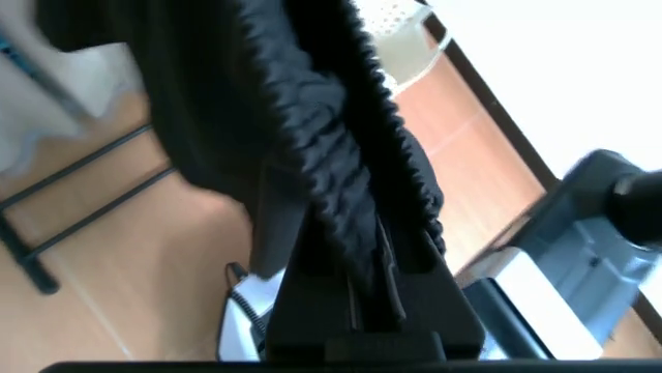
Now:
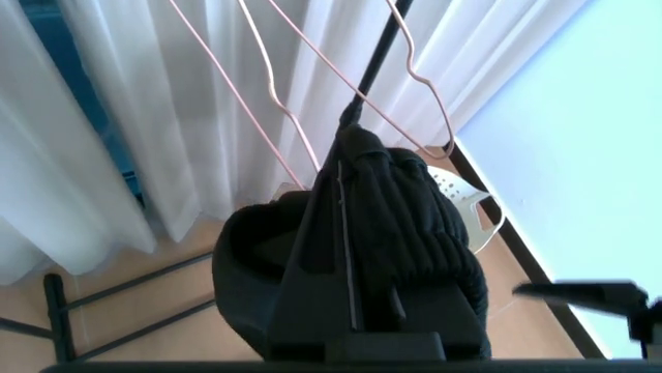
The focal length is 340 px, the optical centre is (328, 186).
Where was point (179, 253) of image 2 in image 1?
[107, 131]
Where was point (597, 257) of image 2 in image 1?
[542, 63]
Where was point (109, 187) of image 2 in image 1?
out of view
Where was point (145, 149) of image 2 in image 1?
out of view
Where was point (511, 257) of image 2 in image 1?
[461, 83]
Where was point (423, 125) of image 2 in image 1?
out of view
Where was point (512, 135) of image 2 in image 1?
out of view
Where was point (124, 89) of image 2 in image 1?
out of view
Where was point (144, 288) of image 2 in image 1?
[81, 174]
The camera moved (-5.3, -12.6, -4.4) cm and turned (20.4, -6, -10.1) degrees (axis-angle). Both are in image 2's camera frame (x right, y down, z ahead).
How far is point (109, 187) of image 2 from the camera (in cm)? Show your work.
In image 1: out of view, so can't triangulate
Depth by eye ~ 80.1 cm
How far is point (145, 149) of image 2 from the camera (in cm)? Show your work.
In image 1: out of view, so can't triangulate
Depth by eye ~ 73.4 cm
